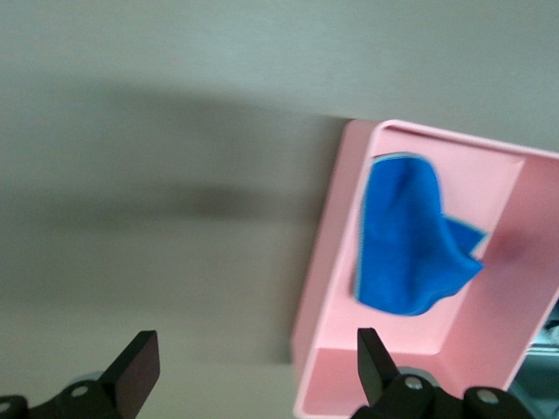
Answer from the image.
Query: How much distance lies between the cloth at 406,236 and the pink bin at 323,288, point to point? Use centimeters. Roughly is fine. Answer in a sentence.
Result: The straight-line distance between the cloth at 406,236 and the pink bin at 323,288 is 12cm.
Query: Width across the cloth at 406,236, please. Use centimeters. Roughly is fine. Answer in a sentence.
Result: The breadth of the cloth at 406,236 is about 15cm.
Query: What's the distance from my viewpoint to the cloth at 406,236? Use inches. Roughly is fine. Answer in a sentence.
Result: The range from the camera to the cloth at 406,236 is 15in.
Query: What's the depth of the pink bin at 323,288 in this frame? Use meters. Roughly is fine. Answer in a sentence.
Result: The pink bin at 323,288 has a depth from the camera of 0.34m.
